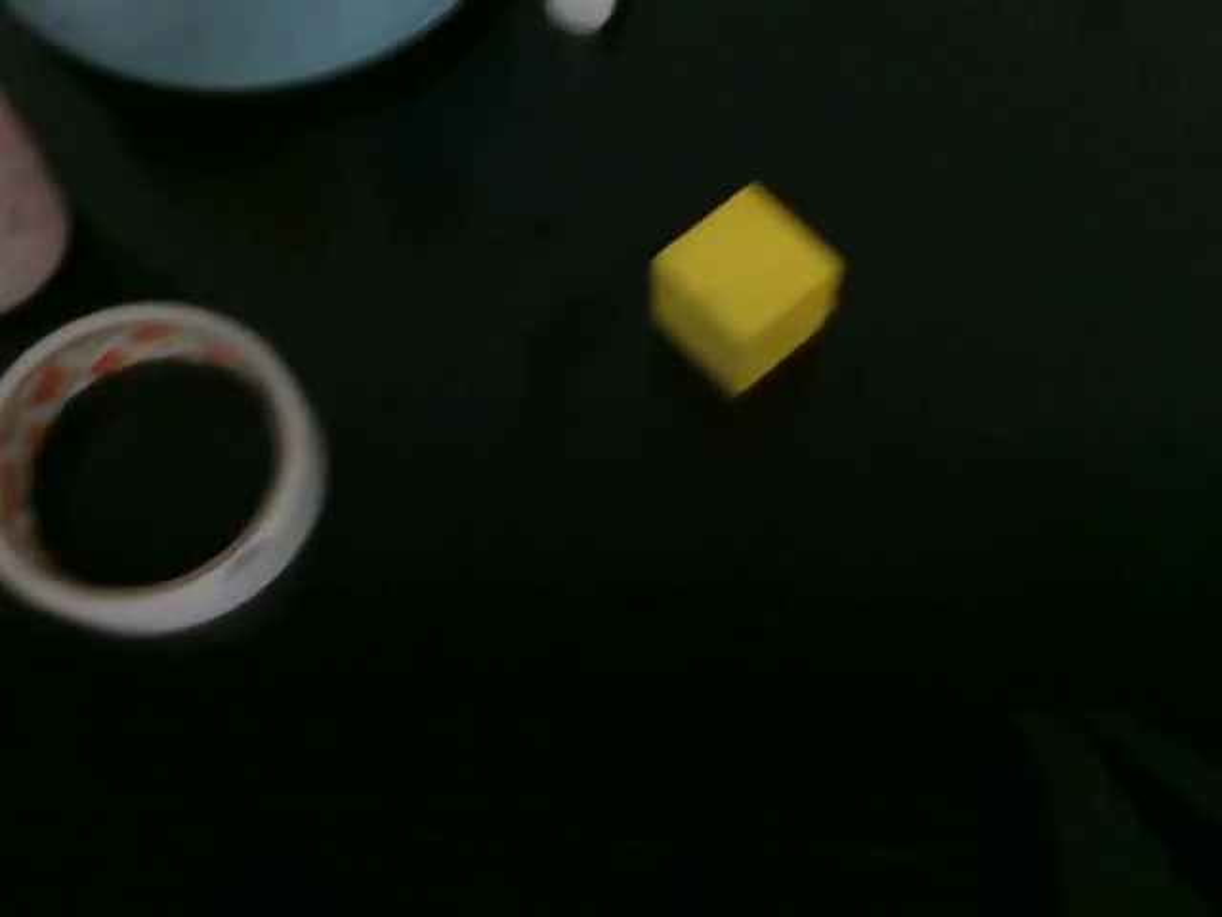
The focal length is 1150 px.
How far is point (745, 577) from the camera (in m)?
0.33
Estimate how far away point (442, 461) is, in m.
0.34
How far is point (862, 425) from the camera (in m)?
0.34
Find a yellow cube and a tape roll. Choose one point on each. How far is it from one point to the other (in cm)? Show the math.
Yellow cube: at (745, 287), depth: about 32.3 cm
Tape roll: at (107, 342), depth: about 35.4 cm
Offset across the image: about 19.1 cm
Depth offset = 35.4 - 32.3 = 3.1 cm
Straight-line distance = sqrt(offset across the image^2 + depth offset^2) = sqrt(19.1^2 + 3.1^2) = 19.3 cm
